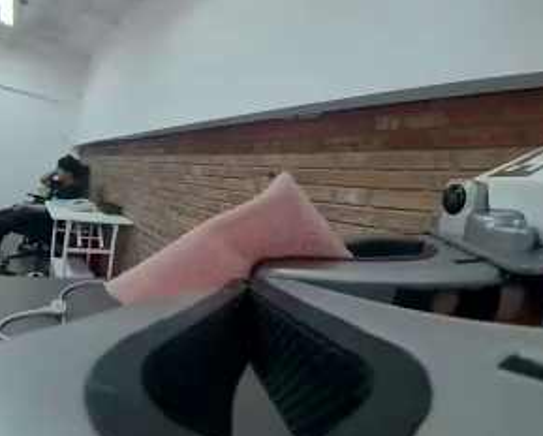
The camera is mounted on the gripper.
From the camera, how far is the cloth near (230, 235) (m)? 0.12 meters or so.
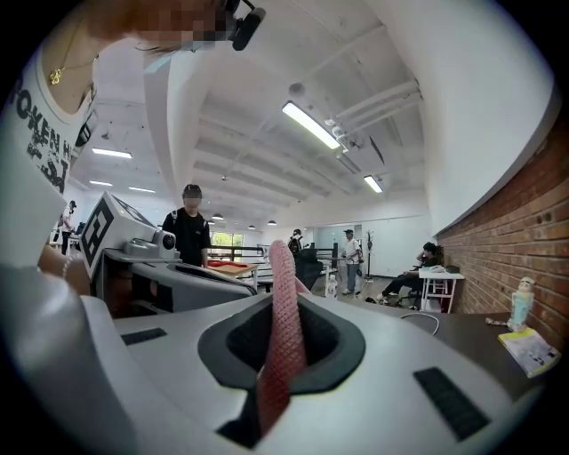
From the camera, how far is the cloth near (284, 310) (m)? 0.08 meters or so.
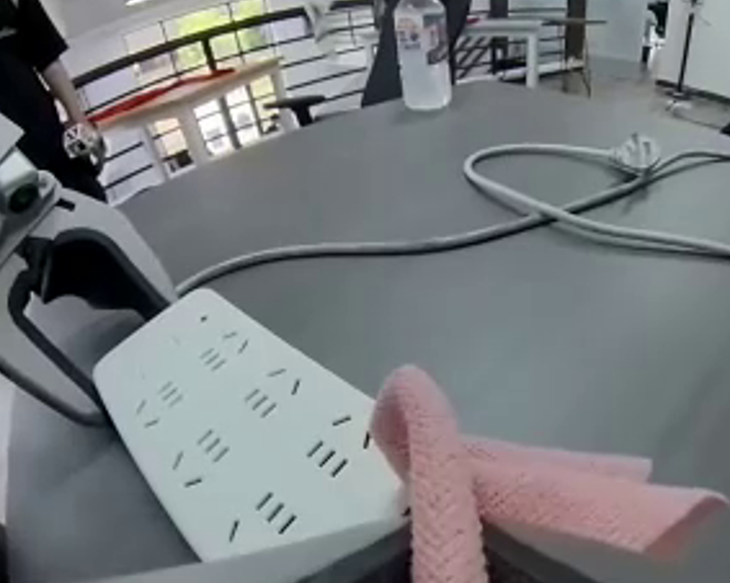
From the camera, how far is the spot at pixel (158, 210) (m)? 0.47 meters or so.
